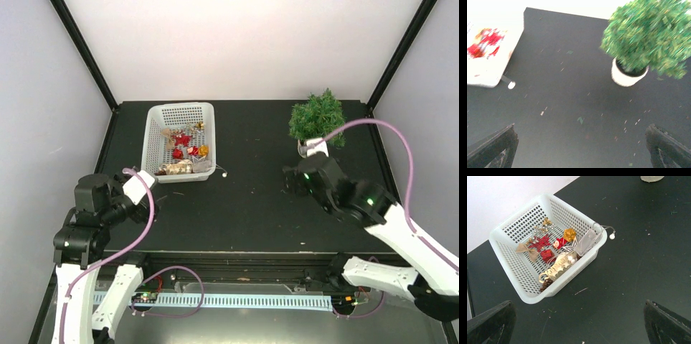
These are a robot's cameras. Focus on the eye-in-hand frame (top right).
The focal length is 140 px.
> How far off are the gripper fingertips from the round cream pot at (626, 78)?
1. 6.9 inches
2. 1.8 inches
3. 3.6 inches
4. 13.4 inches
4
